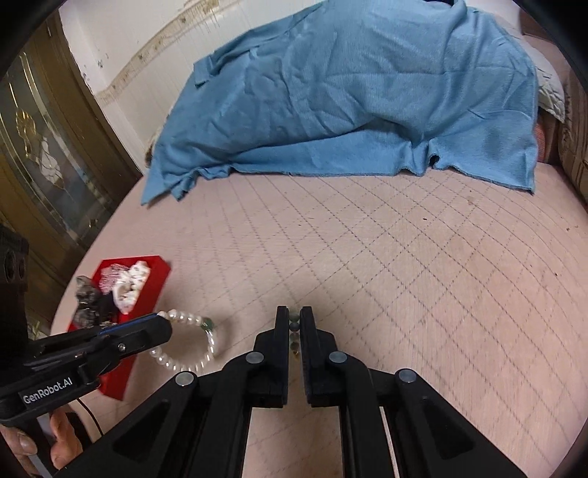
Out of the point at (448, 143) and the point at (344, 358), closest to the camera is the point at (344, 358).
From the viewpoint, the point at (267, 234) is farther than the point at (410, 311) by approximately 0.126m.
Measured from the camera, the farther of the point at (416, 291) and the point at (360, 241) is the point at (360, 241).
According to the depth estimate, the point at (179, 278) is 0.317m from the camera.
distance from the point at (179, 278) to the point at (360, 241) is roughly 0.266m
